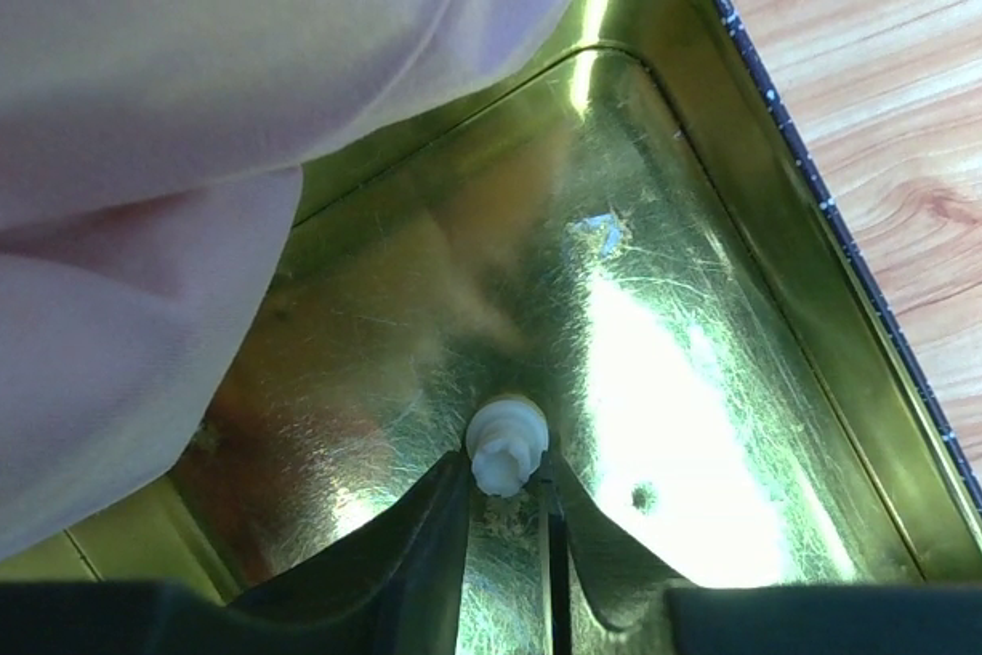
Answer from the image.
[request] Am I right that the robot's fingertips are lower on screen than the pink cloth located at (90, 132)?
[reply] yes
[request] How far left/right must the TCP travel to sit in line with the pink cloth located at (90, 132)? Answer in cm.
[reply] left by 3.8 cm
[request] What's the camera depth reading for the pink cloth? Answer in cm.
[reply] ~6.9 cm
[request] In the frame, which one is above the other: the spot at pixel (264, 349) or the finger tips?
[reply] the spot at pixel (264, 349)
